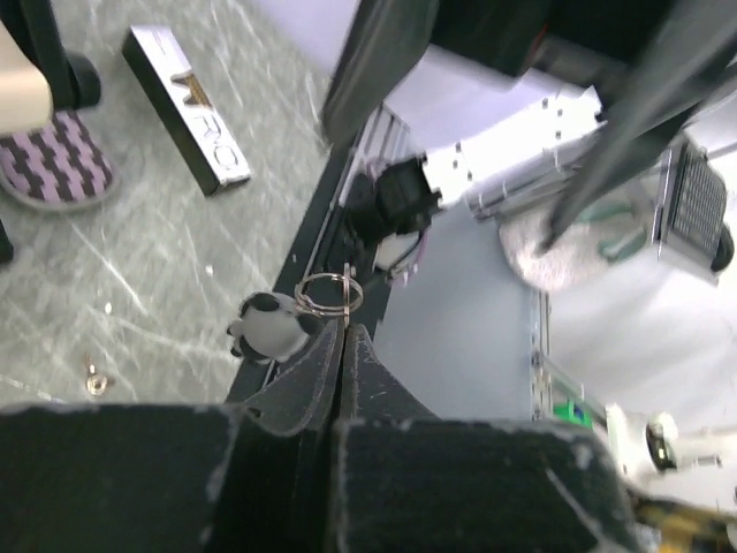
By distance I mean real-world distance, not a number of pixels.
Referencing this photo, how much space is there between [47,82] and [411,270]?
0.545 metres

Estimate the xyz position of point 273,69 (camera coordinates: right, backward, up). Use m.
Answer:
(-0.135, -0.648, 0.303)

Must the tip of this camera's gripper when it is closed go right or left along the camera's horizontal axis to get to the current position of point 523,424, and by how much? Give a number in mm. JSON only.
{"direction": "right", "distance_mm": 18}

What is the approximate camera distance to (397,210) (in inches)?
21.68

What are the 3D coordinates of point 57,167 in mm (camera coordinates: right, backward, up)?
(-268, -385, 96)

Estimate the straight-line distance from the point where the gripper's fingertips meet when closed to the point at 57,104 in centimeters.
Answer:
17.4

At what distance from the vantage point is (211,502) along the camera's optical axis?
0.105 ft

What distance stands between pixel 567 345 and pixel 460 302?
0.804 m

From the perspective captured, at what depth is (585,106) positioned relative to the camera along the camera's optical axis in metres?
0.462

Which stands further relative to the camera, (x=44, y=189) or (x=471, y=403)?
(x=471, y=403)

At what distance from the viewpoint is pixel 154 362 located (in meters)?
0.406

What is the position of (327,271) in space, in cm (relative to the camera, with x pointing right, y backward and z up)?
(-5.1, -58.5, 1.0)

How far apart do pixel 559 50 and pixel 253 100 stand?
1.688 feet

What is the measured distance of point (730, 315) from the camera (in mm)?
1169

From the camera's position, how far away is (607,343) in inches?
53.68

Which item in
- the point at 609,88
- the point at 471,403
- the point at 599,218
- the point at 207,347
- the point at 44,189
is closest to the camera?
the point at 609,88

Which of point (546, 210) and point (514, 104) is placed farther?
point (546, 210)

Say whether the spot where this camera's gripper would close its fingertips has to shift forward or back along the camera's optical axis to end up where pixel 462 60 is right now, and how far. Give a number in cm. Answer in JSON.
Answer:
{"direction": "forward", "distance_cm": 2.8}

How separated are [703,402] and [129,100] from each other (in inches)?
69.48

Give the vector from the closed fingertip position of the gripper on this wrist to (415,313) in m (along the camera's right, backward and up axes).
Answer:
(0.078, -0.528, -0.034)

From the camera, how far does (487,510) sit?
0.099ft

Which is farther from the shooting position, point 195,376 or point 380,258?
point 380,258

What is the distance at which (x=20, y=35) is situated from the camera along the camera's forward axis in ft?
0.619

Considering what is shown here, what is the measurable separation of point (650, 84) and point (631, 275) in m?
1.216

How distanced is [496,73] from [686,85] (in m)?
0.075

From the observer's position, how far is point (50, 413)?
0.034m

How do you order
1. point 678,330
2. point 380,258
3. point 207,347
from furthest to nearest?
point 678,330
point 380,258
point 207,347
